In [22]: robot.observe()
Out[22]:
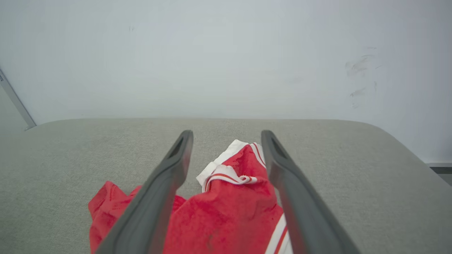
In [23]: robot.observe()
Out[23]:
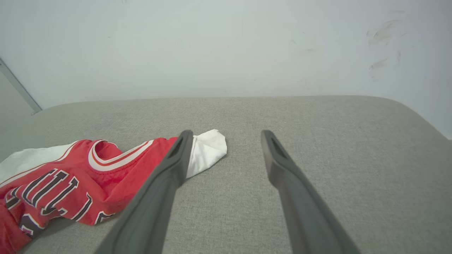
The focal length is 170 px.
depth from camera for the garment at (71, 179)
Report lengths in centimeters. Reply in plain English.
I'd say 21.6 cm.
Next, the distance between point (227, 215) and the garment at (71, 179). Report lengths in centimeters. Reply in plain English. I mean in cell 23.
It comes to 20.7 cm.
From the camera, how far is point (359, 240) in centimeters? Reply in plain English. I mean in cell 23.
Looks like 17.8 cm.
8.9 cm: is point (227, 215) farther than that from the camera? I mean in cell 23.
yep
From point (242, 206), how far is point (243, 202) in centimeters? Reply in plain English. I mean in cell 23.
They're about 0.4 cm apart.
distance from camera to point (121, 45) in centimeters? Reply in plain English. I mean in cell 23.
Maybe 57.6 cm.
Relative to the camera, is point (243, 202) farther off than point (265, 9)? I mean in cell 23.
nope
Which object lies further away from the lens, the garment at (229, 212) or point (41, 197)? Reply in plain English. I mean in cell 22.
It would be point (41, 197).
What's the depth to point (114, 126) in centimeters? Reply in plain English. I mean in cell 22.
Somewhere near 48.6 cm.
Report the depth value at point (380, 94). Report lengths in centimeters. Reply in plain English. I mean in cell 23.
The camera is 54.6 cm from point (380, 94).
